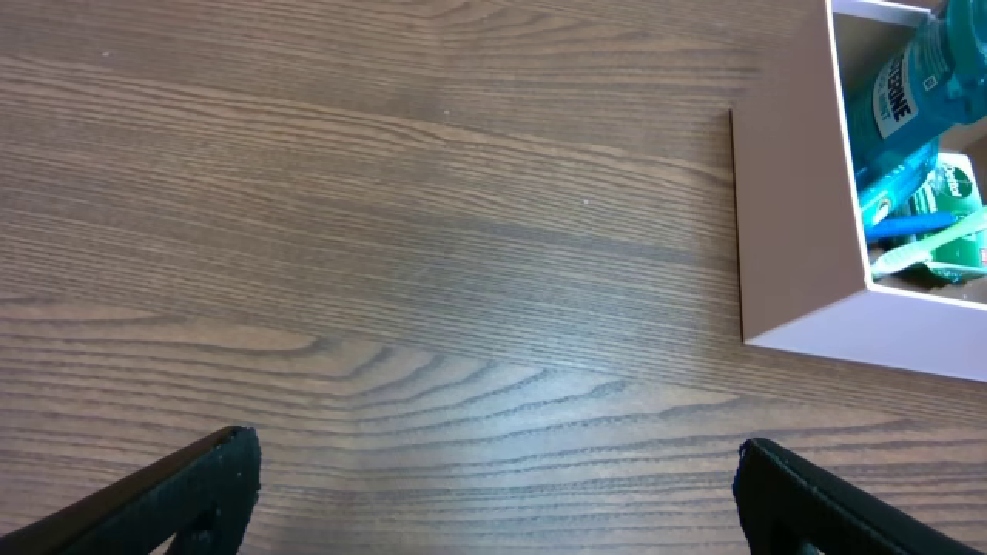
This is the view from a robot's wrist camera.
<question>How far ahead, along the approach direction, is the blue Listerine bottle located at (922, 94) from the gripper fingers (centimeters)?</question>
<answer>20.6</answer>
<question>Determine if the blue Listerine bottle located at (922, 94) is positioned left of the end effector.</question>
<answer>no</answer>
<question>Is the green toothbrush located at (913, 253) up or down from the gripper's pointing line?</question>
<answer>down</answer>
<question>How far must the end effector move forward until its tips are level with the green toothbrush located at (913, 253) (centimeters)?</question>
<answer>21.9</answer>
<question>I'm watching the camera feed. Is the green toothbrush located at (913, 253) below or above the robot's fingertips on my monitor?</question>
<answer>above</answer>
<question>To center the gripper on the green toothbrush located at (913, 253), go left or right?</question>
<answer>right</answer>
